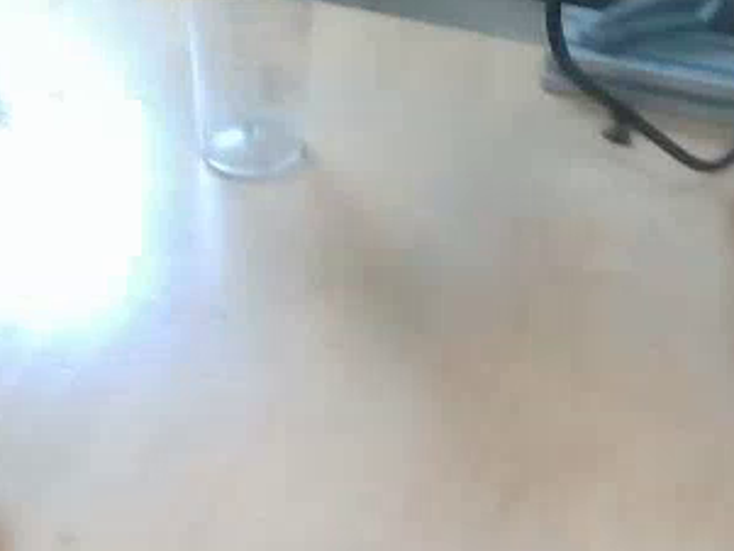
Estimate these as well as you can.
distance camera to pixel (340,269): 54.3 cm.
distance camera to pixel (210,476): 46.6 cm.
distance camera to pixel (610,59): 62.5 cm.
distance camera to pixel (510,218): 56.9 cm.
distance camera to pixel (271,135): 56.8 cm.
distance camera to pixel (554,208): 57.6 cm.
